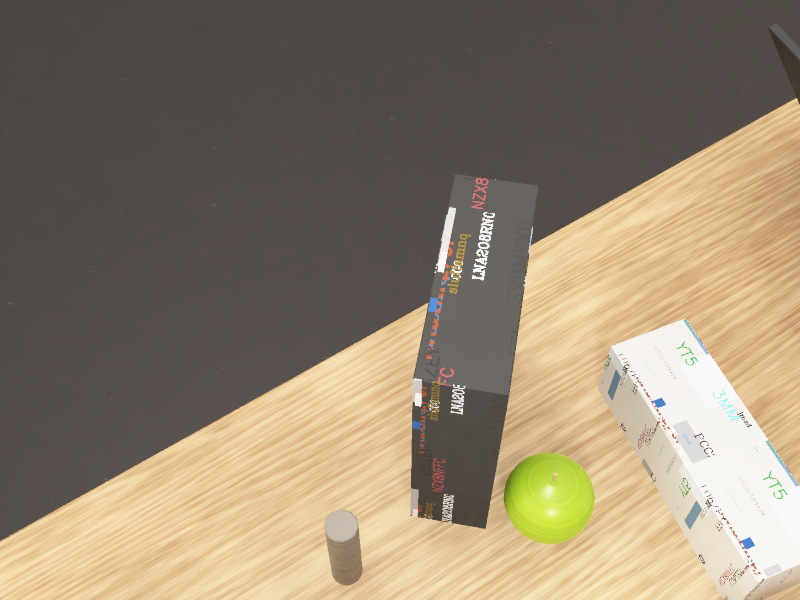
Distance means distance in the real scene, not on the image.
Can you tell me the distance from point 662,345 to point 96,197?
1.335 metres

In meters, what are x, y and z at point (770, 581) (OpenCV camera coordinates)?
(0.254, 0.193, 0.704)

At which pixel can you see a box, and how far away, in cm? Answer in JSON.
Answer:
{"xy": [469, 349], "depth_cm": 62.4}

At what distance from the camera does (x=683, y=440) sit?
74.7cm

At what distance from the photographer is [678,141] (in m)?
1.945

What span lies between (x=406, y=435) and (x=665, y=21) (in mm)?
1578

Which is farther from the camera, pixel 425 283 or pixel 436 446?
pixel 425 283

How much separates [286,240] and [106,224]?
32.7cm

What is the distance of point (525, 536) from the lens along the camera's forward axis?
757 mm

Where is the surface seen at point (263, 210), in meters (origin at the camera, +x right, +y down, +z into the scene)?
(-0.247, -0.162, 1.852)

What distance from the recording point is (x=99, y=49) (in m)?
2.091

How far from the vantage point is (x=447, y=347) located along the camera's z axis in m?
0.625

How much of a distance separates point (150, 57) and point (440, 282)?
5.231ft

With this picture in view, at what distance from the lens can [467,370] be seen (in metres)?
0.616

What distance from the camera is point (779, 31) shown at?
0.827 meters

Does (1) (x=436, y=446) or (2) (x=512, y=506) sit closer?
(1) (x=436, y=446)

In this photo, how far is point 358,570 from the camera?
2.439 ft

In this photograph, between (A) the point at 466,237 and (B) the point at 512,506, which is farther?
(B) the point at 512,506
